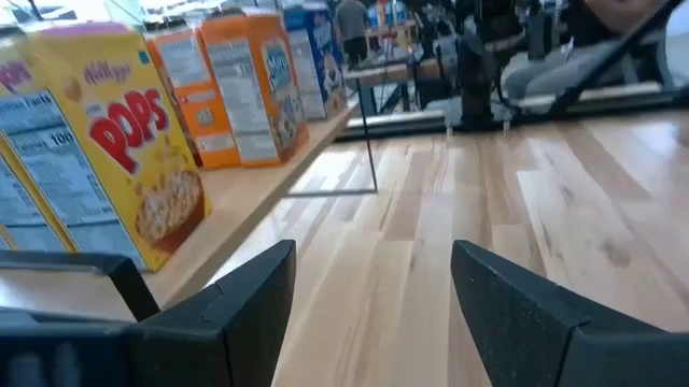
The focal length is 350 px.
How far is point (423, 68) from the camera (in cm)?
168.7
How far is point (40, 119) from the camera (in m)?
0.155
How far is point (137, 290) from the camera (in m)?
0.149
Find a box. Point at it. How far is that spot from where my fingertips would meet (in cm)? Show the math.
Where the fingertips would meet: at (379, 257), depth ~ 11.0 cm
Box: at (92, 130), depth ~ 16.3 cm
Ahead = object depth - fingertip depth = 16.3 - 11.0 = 5.3 cm
Right of the fingertips ~ -13.0 cm
Down from the fingertips ~ -5.0 cm
Total distance = sqrt(ahead**2 + right**2 + down**2) = sqrt(5.3**2 + (-13.0)**2 + (-5.0)**2) = 14.9 cm
